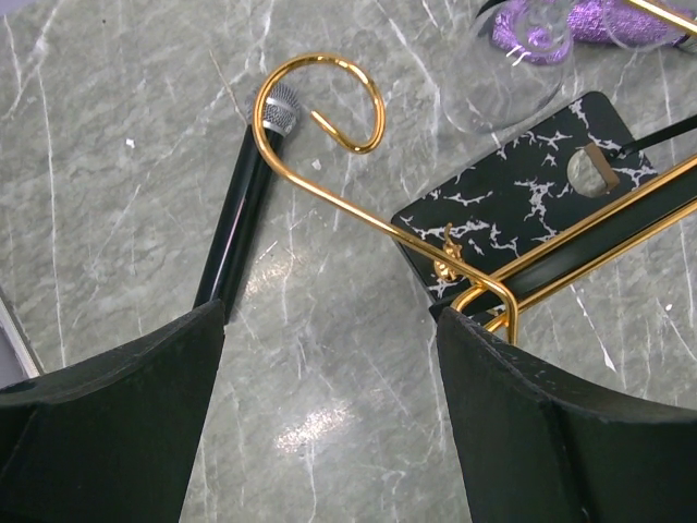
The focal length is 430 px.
What's the depth to the spot at (400,37)? Tell me briefly.

I'd estimate 17.3 in.

What distance is the spot at (119,183) from the camera at? Tell me briefly.

About 16.4 in from the camera.

Is the spot at (524,197) more distant from the camera than 27 in?

nope

